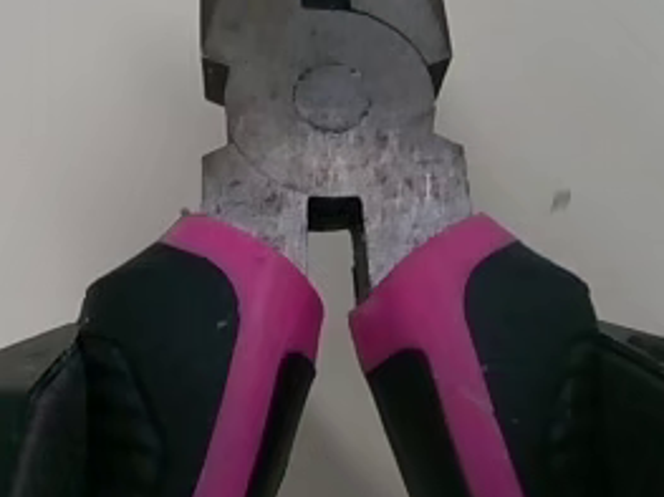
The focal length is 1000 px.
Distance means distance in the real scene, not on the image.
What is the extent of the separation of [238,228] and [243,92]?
0.054 ft

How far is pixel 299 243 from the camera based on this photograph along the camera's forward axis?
9.5cm

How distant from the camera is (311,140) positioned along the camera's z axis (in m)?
0.10

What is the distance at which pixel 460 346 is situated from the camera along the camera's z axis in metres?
0.08

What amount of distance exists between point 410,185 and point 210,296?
0.080ft

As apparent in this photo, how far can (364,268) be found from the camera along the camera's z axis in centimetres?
9.5

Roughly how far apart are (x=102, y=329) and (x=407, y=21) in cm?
4.8

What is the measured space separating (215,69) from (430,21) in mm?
24

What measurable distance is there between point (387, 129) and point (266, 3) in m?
0.02

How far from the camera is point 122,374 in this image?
8.2 cm

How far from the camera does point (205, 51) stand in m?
0.10

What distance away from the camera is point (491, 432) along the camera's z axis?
80 mm

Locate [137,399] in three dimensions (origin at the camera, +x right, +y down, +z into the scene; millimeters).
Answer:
(-16, 13, 81)

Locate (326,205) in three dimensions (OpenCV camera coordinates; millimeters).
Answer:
(-1, -4, 100)

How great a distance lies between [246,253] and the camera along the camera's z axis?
0.294 ft

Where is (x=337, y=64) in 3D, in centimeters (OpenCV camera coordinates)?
(0.0, -1.9, 10.6)

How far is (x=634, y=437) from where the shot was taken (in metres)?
0.07
